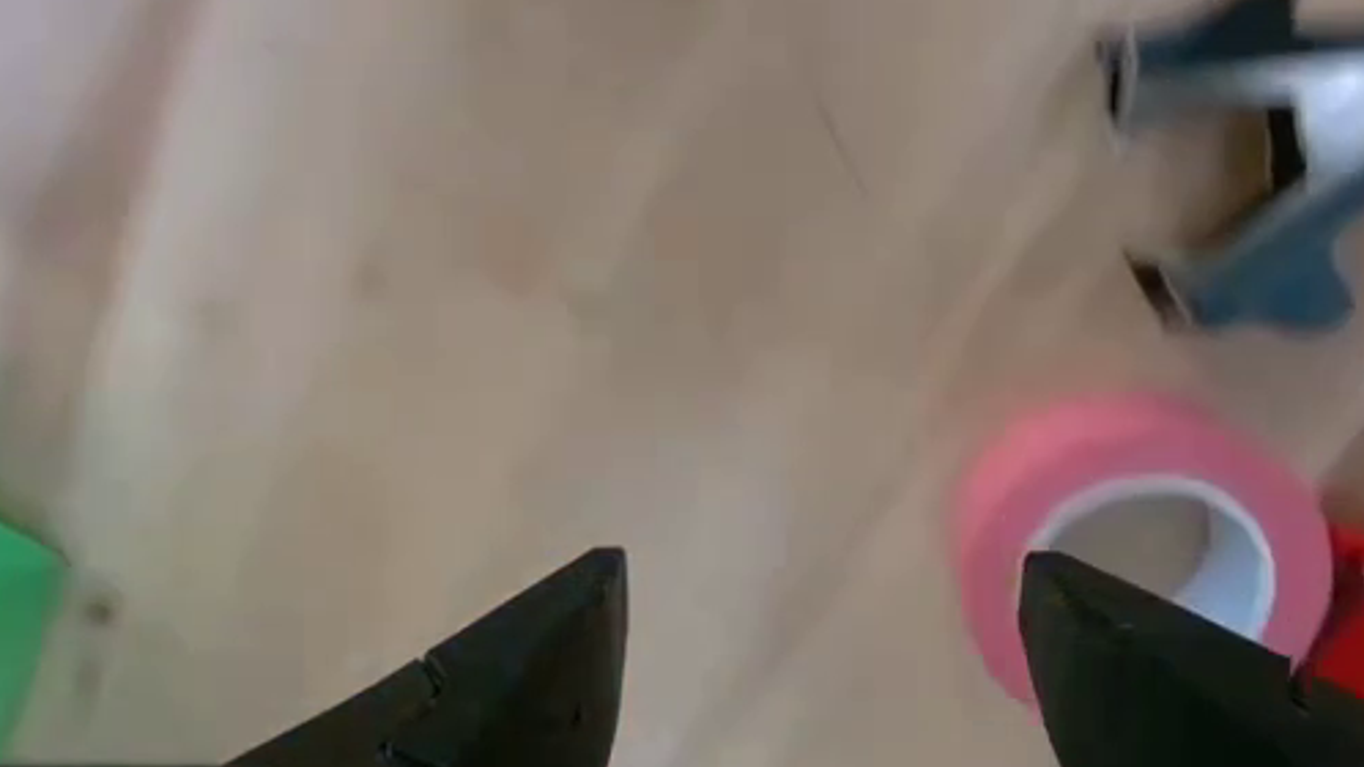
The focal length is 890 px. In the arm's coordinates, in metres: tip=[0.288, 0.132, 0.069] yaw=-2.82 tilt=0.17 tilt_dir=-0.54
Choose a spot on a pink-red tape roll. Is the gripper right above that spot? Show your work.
Pink-red tape roll: pixel (1154, 527)
Where the gripper would land: (838, 477)
Error right in the picture ≈ 0.061 m
Error up in the picture ≈ -0.009 m
Picture right, in the arm's axes = (cos(yaw), sin(yaw)) = (cos(-2.82), sin(-2.82)) = (-0.949, -0.316)
Picture up, in the arm's axes = (-sin(yaw), cos(yaw)) = (0.316, -0.949)
Move = error right × picture right + error up × picture up = 0.061 × (-0.949, -0.316) + (-0.009) × (0.316, -0.949) = (-0.061, -0.011) m
Goal = tip + move = (0.288, 0.132) + (-0.061, -0.011) = (0.227, 0.121) m
Distance to move = √((-0.061)² + (-0.011)²) = 0.062 m
Lined up (within 0.02 m)? 0.062 ≥ 0.02, so no
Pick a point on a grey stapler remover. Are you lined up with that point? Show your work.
Grey stapler remover: pixel (1277, 157)
Where the gripper would land: (838, 477)
Error right in the picture ≈ 0.071 m
Error up in the picture ≈ 0.059 m
Picture right, in the arm's axes = (cos(yaw), sin(yaw)) = (cos(-2.82), sin(-2.82)) = (-0.949, -0.316)
Picture up, in the arm's axes = (-sin(yaw), cos(yaw)) = (0.316, -0.949)
Move = error right × picture right + error up × picture up = 0.071 × (-0.949, -0.316) + 0.059 × (0.316, -0.949) = (-0.049, -0.078) m
Goal = tip + move = (0.288, 0.132) + (-0.049, -0.078) = (0.239, 0.054) m
Distance to move = √((-0.049)² + (-0.078)²) = 0.092 m
Lined up (within 0.02 m)? 0.092 ≥ 0.02, so no
